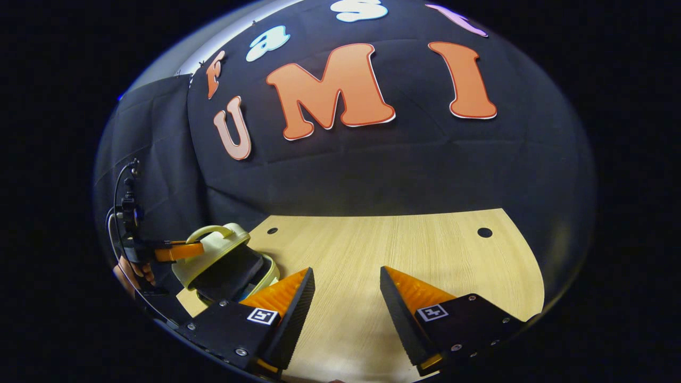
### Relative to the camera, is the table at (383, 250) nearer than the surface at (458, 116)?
No

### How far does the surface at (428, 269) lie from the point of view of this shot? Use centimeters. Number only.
36

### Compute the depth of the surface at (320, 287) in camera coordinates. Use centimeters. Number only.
39

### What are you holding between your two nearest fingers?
Nothing

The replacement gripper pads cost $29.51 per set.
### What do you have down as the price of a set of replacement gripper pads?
$29.51 per set

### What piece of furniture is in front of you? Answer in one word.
Table

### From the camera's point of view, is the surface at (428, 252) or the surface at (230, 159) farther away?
surface at (230, 159)

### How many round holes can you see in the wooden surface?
There are two round holes.

